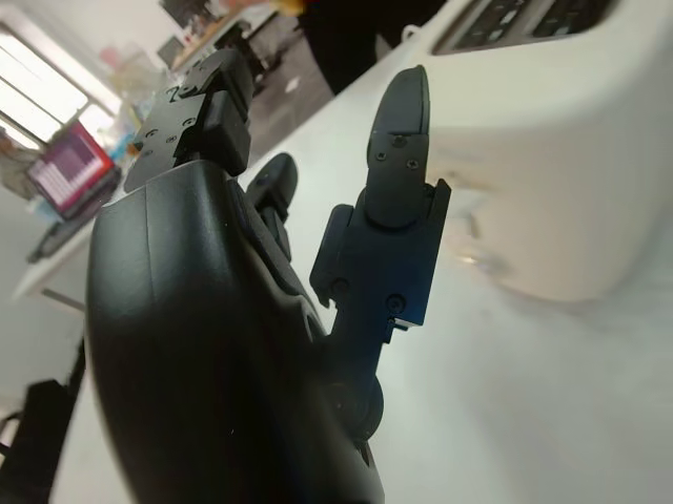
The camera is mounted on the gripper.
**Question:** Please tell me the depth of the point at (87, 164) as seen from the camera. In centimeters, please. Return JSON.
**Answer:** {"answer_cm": 162.0}

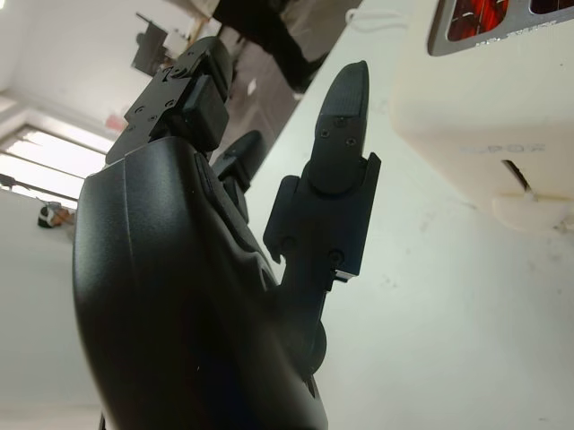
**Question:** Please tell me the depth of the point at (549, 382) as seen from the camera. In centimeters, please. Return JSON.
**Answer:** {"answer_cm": 18.6}

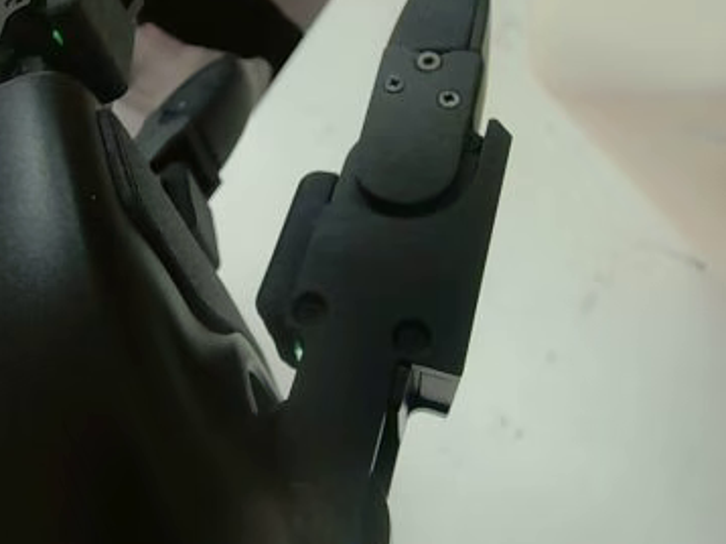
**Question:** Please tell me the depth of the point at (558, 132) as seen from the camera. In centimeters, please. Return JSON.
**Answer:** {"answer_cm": 34.8}

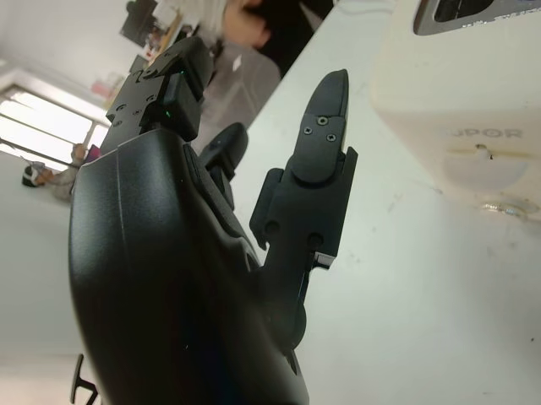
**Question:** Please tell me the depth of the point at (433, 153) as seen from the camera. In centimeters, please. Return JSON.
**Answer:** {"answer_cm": 15.5}

